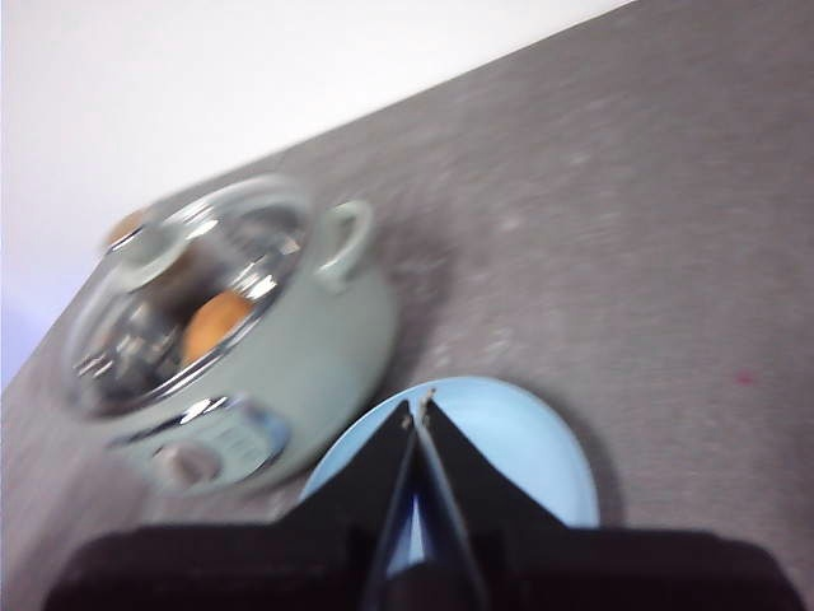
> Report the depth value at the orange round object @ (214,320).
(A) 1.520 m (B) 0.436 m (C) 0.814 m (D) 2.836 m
(B)
